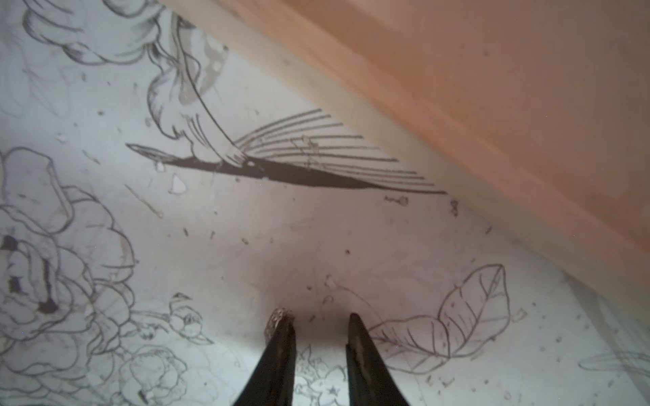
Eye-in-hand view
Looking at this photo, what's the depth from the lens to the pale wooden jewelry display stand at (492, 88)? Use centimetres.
8.5 cm
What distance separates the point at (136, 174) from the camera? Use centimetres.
9.2 cm
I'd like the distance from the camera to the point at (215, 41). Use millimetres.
86 mm
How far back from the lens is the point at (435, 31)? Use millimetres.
83 mm
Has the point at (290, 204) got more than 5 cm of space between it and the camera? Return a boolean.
true
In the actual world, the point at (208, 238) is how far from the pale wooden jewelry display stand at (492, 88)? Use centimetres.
12.3 cm
